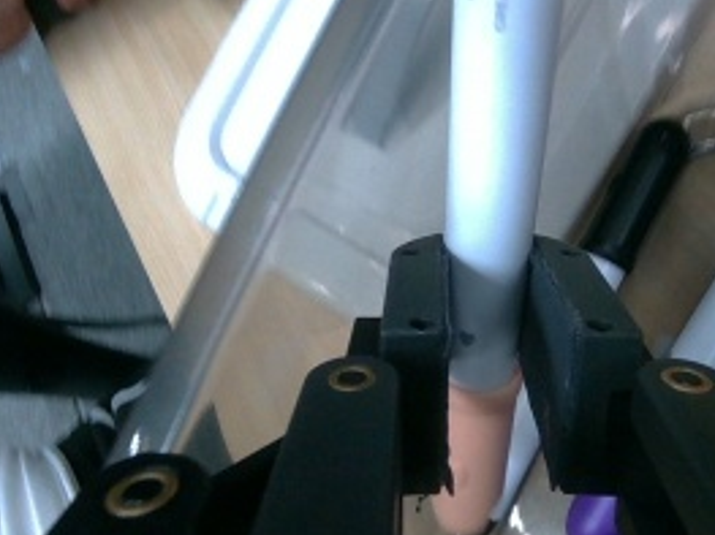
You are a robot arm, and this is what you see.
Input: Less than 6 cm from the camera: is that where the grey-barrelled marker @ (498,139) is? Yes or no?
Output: no
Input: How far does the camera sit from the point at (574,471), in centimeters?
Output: Depth: 8 cm.
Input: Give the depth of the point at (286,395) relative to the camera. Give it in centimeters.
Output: Around 23 cm.
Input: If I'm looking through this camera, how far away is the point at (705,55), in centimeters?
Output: Roughly 18 cm.
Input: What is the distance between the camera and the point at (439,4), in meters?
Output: It's roughly 0.21 m from the lens.
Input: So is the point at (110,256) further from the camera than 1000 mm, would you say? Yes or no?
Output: yes
